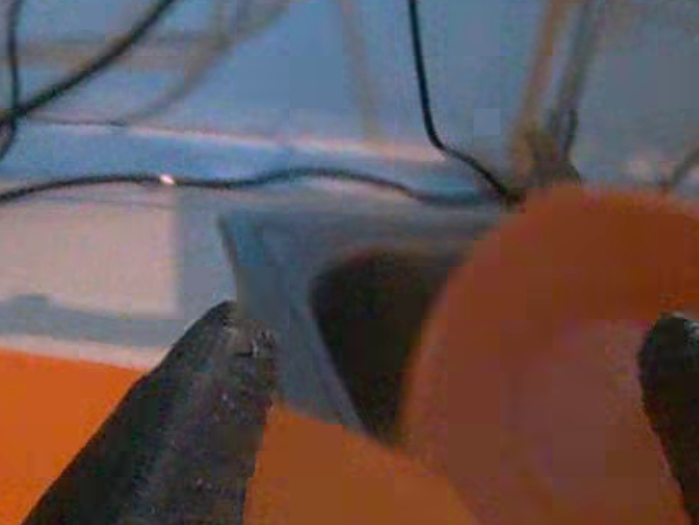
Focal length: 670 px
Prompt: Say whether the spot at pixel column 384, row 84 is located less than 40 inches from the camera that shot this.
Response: yes

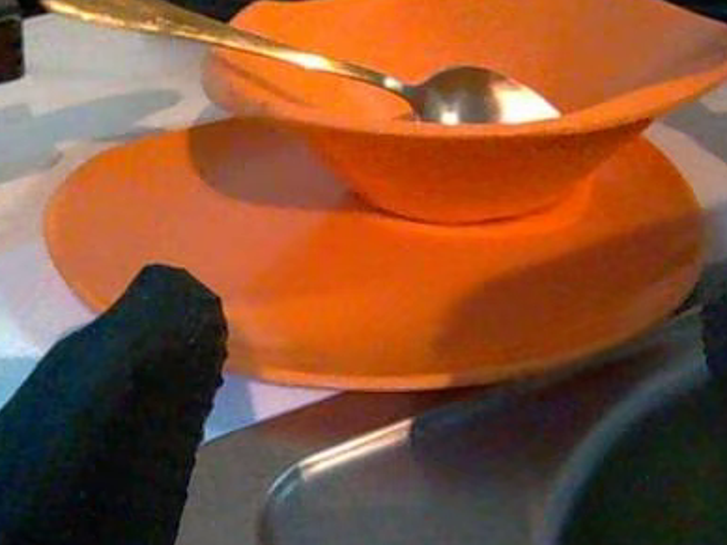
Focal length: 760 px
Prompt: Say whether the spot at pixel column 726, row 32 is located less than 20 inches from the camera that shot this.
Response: yes

